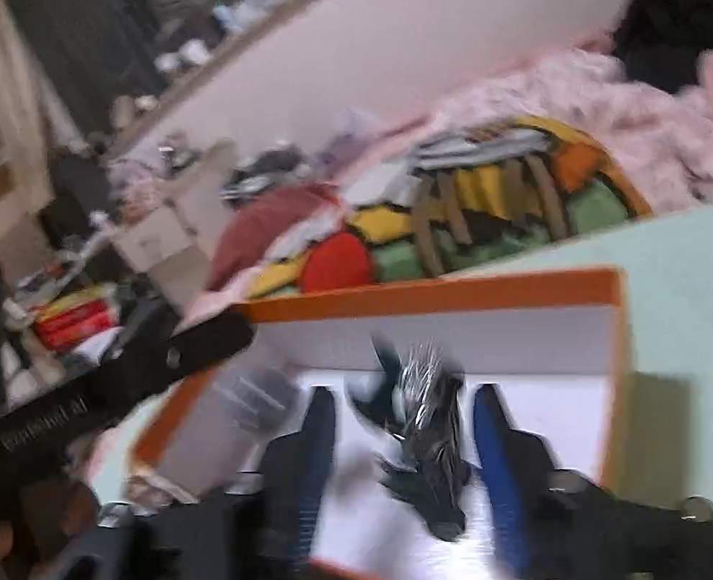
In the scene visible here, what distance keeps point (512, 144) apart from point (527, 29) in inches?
41.74

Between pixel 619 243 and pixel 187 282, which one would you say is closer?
pixel 619 243

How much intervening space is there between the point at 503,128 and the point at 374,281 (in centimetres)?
16.5

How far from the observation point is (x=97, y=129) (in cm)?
183.9

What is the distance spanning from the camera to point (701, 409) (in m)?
0.142

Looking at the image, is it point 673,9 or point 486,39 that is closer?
point 673,9

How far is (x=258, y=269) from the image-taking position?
81.2 cm

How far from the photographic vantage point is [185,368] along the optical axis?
159mm

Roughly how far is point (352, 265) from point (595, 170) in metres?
0.196

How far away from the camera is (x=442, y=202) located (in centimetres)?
31.6

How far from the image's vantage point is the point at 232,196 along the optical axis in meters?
1.507

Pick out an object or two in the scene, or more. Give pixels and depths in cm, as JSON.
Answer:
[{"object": "dark crinkly packet", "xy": [429, 443], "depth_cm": 14.6}]

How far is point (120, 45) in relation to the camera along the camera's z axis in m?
1.562

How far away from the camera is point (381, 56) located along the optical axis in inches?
49.58

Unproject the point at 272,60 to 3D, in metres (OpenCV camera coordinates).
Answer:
(-0.302, -0.776, 1.356)

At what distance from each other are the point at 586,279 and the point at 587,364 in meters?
0.048

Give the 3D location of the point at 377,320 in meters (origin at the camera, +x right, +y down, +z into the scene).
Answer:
(0.011, 0.016, 0.231)

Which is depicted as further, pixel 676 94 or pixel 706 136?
pixel 676 94
